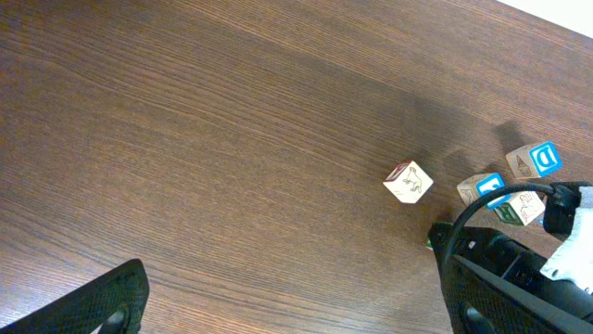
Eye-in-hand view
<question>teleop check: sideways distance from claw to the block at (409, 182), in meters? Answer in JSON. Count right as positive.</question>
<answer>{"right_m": 0.110}</answer>
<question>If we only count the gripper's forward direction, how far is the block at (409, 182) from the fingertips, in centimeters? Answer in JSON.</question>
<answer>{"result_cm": 18.7}</answer>
